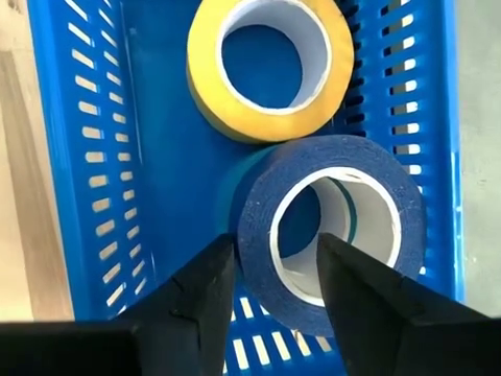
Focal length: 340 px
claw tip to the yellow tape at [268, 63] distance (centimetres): 8.0
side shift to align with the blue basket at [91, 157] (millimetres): left 55
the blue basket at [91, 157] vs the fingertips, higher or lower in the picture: higher
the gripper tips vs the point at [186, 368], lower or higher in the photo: higher
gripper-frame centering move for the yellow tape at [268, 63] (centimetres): left 0.2, up 5.5
